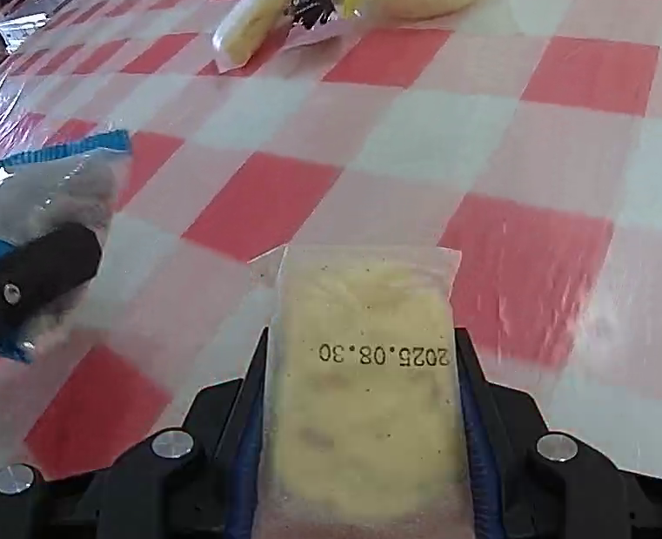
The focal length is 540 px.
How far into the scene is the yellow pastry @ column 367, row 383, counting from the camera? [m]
0.098 m

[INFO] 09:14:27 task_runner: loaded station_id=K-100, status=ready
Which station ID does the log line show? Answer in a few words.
K-100

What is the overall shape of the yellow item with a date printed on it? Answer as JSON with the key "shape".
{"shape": "rectangle"}

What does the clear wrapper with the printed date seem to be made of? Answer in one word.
Plastic

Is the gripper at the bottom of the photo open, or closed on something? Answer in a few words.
Closed on a packet

